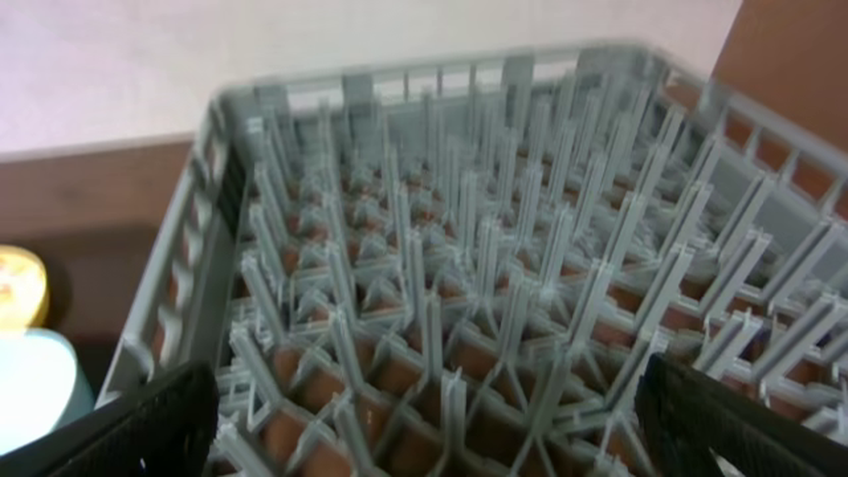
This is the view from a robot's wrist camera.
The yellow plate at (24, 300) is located 41.8 cm from the end effector's fingertips.
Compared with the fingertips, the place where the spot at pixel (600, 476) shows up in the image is lower.
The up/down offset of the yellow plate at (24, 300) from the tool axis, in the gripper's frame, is 12.4 cm down.
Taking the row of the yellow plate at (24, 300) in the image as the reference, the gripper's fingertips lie below it.
